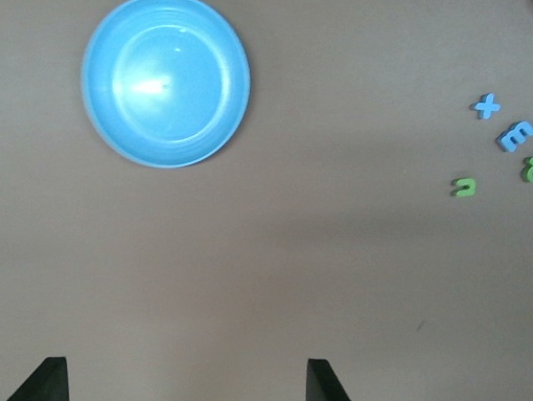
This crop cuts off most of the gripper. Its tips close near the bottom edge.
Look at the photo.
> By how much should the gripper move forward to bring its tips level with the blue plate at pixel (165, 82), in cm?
Depth-wise, along the approach, the blue plate lies in front of the fingers by 35.7 centimeters.
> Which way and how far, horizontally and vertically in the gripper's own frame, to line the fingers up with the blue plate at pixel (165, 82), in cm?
The alignment correction needed for the blue plate at pixel (165, 82) in the end effector's frame is 4.8 centimeters left and 21.3 centimeters up.
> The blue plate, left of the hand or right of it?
With respect to the fingers, the blue plate is located on the left.
